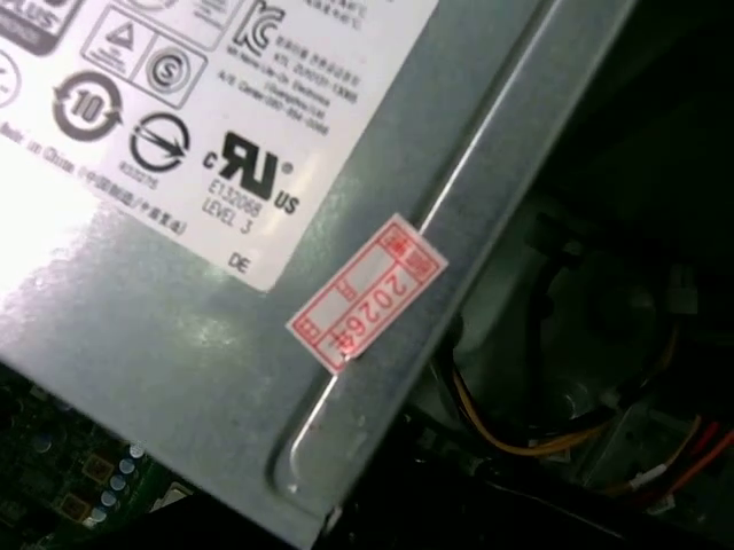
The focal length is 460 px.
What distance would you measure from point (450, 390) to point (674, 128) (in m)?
0.11

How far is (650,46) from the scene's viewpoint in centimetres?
9.6

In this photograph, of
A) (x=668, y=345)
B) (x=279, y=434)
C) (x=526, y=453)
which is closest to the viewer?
(x=279, y=434)

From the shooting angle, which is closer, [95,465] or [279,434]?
[279,434]

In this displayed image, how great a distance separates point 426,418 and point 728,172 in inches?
5.13

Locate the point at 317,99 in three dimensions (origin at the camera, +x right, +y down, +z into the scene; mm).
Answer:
(-5, -18, 43)

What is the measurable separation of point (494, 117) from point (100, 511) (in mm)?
208

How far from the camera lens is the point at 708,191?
0.13 m

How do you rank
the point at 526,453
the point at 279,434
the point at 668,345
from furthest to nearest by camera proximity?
the point at 668,345
the point at 526,453
the point at 279,434

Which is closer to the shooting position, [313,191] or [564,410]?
[313,191]

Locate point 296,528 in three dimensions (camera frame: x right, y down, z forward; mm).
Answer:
(-6, 23, 42)

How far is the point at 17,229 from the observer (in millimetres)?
44

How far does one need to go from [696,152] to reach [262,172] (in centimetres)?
12.3

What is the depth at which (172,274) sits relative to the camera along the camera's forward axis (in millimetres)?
43

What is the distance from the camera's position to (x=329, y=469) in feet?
0.14

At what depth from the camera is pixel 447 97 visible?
4.3 cm

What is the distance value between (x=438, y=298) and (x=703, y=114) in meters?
0.10

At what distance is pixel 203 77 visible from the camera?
0.144ft

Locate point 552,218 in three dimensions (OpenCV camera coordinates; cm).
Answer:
(8.0, -2.8, 19.3)

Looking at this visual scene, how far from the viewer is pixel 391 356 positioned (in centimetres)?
4.2

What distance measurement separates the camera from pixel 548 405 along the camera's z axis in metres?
0.19
